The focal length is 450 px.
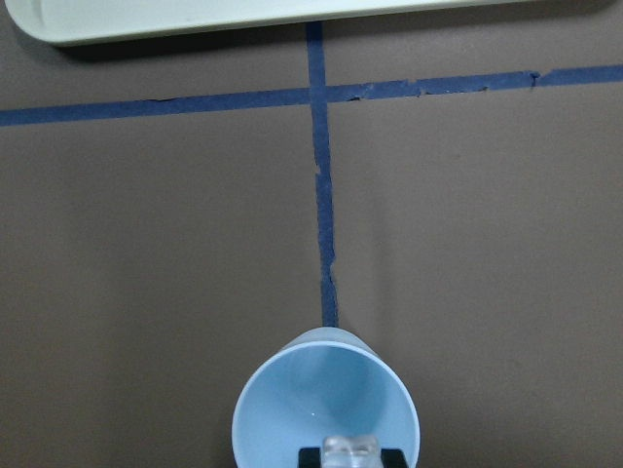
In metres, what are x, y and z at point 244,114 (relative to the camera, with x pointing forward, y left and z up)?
(0.271, 0.041, 0.071)

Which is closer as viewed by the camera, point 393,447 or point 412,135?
point 393,447

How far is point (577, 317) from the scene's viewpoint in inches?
10.27

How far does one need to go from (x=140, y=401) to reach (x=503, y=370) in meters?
0.22

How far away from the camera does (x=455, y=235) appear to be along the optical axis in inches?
10.41

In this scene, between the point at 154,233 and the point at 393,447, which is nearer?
the point at 393,447

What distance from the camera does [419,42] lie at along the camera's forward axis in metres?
0.27

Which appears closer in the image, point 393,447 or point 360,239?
point 393,447

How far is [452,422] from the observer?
264 mm

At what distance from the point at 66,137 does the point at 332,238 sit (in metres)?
0.17

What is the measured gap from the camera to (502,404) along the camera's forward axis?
10.34 inches

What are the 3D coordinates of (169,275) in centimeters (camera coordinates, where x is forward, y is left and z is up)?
(27.3, 8.7, -2.6)

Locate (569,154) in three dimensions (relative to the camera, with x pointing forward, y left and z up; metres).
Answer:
(0.261, -0.150, 0.045)

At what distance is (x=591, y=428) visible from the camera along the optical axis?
0.26 m

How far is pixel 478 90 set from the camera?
264 mm

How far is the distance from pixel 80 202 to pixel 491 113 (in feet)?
0.83

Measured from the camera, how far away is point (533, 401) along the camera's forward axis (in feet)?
0.86

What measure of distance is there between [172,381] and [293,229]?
11.7 cm

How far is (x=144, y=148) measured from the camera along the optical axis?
0.898 ft

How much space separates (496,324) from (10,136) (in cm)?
31.6

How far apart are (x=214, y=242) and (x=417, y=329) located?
131mm
